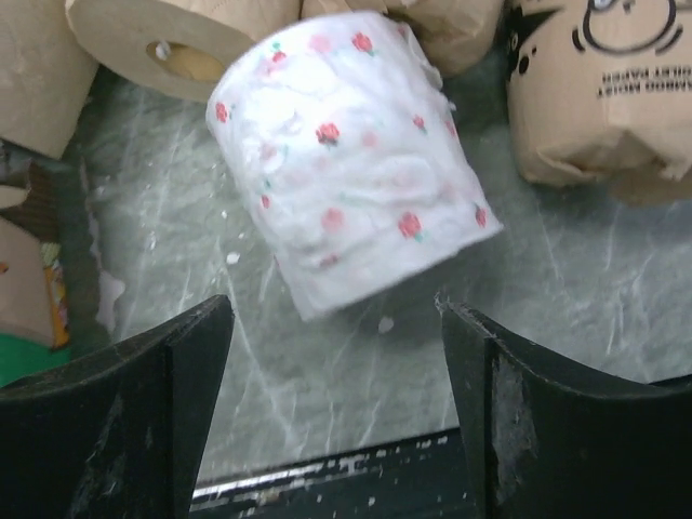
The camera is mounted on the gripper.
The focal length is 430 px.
Input: Cutting away the image from the top down, is the tan roll located at <176, 37> gone before the white roll located at <330, 121>?
Output: Yes.
Input: Measuring how far the white roll located at <330, 121> is from the tan roll located at <176, 37>, with the tape's end hooked on the white roll located at <330, 121>, which way does the tape run across the photo: left or right?
Output: Left.
Input: Pick the item nearer the photo's right edge: the tan roll located at <176, 37> or the white roll located at <330, 121>?
Output: The white roll.
Input: If you slide a sheet of paper down over the printed photo from its top edge, which of the white roll located at <330, 121> or the tan roll located at <176, 37> gets hidden first?
Output: The tan roll.
